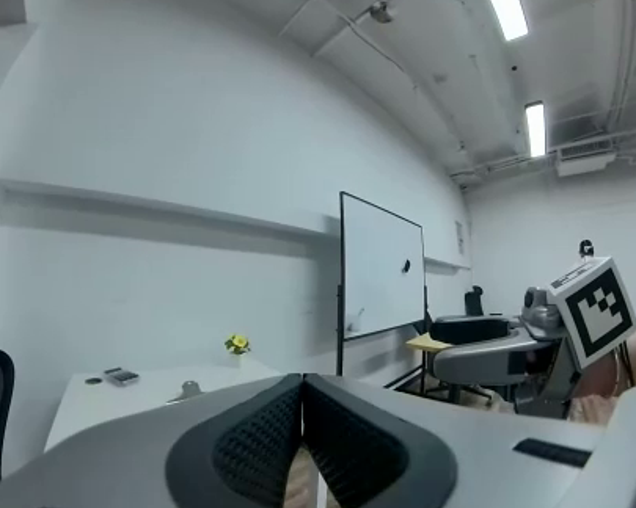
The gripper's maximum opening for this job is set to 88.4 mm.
- Give an estimate of the distance between the surface at (360,389) and the spot at (189,388). Use metres. Roughly is fine. Number only.
= 0.8
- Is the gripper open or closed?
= The gripper looks closed, with its two dark fingertips meeting.
- Which one is closer to the lens, the surface at (360,389) or the spot at (189,388), in this image?
= surface at (360,389)
- From the surface at (369,77), how far is the surface at (241,184)? Use metres. Roughly is fine. Number only.
= 2.0
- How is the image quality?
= The room is brightly lit, but the picture is a bit soft and has wide-angle distortion.
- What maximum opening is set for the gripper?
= 88.4 mm
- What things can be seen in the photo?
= Gripper fingers, white table, yellow flowers, whiteboard, chairs, black-and-white marker cube, ceiling lights
